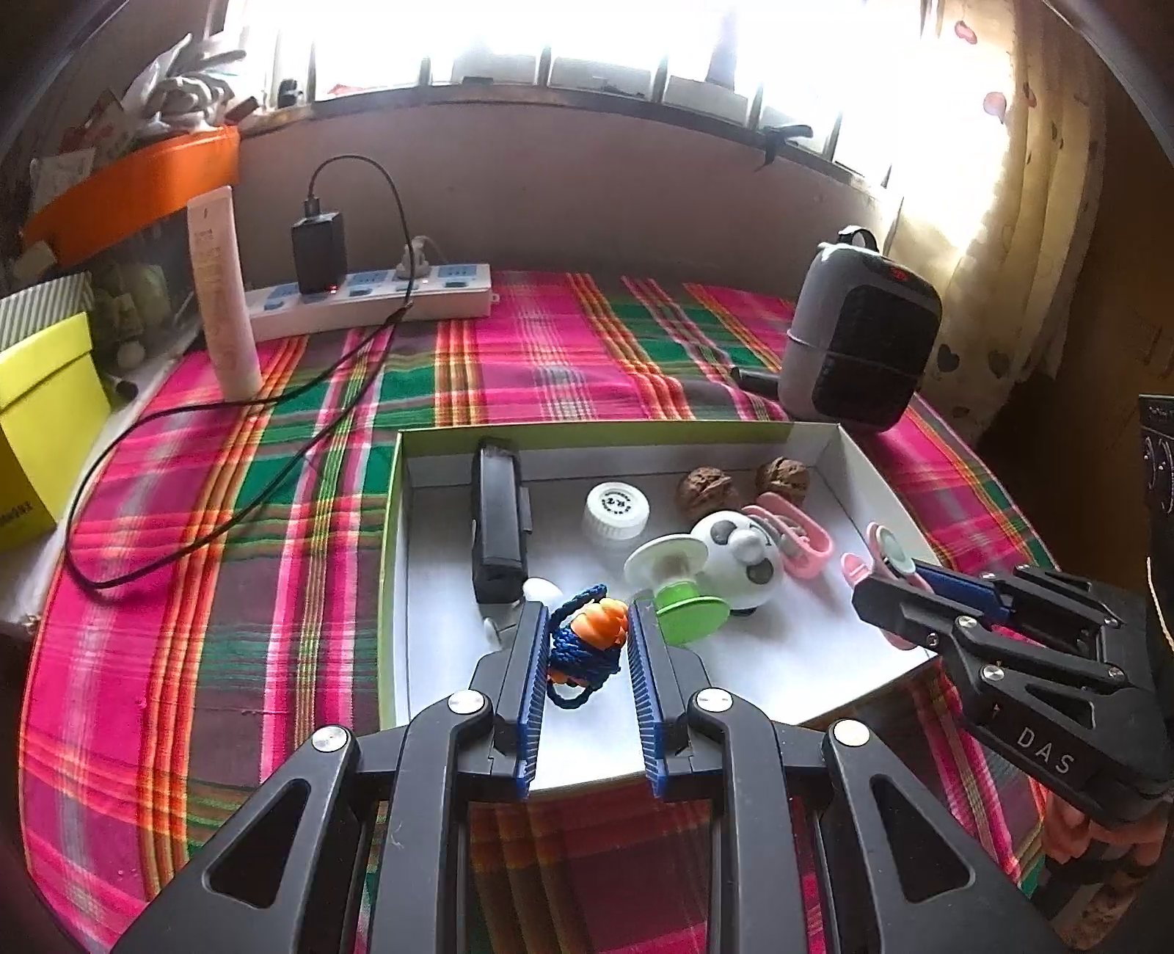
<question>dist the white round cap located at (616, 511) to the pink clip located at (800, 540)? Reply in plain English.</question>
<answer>They're about 86 millimetres apart.</answer>
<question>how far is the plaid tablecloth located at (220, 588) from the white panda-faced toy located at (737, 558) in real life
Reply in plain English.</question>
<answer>Around 227 millimetres.</answer>
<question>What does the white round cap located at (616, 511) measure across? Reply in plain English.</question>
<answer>roughly 26 millimetres</answer>
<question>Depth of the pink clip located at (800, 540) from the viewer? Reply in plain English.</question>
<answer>Looks like 190 millimetres.</answer>
